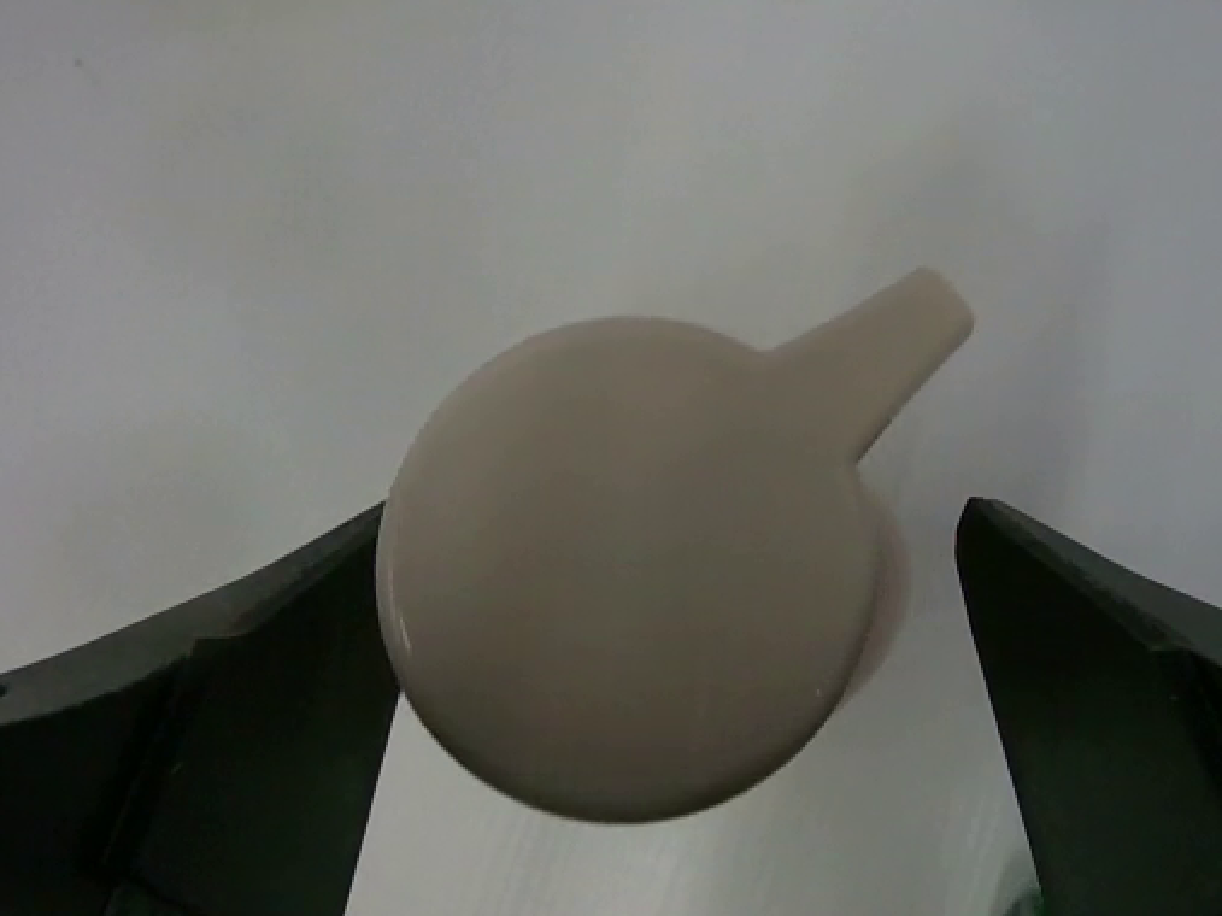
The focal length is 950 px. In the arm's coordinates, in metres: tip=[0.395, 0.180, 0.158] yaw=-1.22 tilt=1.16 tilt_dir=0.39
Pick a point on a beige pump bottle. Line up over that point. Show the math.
Beige pump bottle: pixel (632, 536)
Spot straight below the gripper: (687, 523)
Offset right in the picture ≈ 0.001 m
Offset up in the picture ≈ -0.011 m
Picture right, in the arm's axes = (cos(yaw), sin(yaw)) = (cos(-1.22), sin(-1.22)) = (0.344, -0.939)
Picture up, in the arm's axes = (-sin(yaw), cos(yaw)) = (0.939, 0.344)
Move = offset right × picture right + offset up × picture up = 0.001 × (0.344, -0.939) + (-0.011) × (0.939, 0.344) = (-0.010, -0.005) m
Target = tip + move = (0.395, 0.180) + (-0.010, -0.005) = (0.385, 0.175) m
Distance to move = √((-0.010)² + (-0.005)²) = 0.011 m
Lined up before the move (within 0.02 m)? 0.011 < 0.02, so yes
